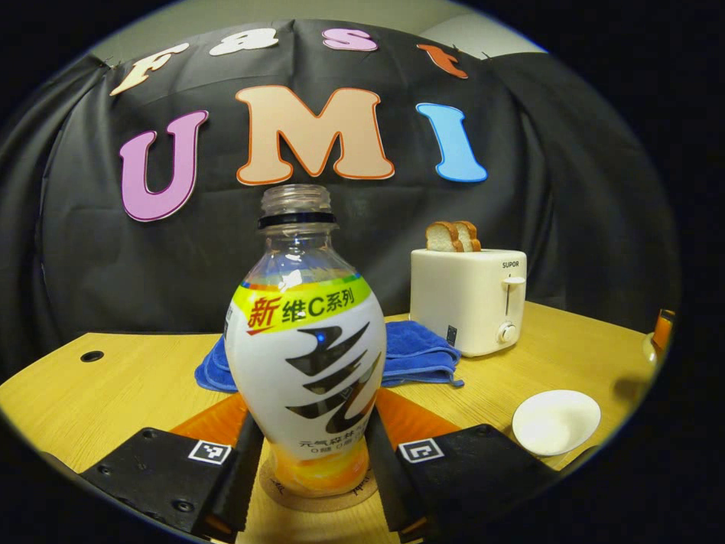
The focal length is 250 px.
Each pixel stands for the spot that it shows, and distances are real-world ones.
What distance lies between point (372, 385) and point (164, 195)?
66.2 centimetres

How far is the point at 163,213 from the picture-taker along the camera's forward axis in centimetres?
44.2

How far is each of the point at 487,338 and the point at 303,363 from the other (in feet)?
1.058

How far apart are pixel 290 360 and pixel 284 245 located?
0.044 meters

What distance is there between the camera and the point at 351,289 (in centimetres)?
7.9

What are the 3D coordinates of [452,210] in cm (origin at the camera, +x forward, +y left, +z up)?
(69.6, -28.1, 20.9)

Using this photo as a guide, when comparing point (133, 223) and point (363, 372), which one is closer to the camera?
point (363, 372)

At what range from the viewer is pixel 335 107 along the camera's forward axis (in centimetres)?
55.5

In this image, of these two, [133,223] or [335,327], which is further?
[133,223]

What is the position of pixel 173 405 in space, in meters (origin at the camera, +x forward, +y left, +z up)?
(0.178, 0.210, -0.181)

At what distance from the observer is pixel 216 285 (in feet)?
1.679

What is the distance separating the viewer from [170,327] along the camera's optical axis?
47.8 centimetres

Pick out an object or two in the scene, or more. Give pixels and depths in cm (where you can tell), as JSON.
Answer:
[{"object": "blue towel", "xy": [414, 356], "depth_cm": 29.6}, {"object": "wooden table", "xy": [132, 387], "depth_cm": 18.4}, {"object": "white toaster", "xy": [468, 300], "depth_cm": 31.6}, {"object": "round coaster", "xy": [319, 503]}]

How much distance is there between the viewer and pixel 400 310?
695 mm

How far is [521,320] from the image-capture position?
0.327 metres

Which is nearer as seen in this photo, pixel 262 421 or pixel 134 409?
pixel 262 421

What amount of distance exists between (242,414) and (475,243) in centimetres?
40.9

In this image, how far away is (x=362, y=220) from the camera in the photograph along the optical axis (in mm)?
643
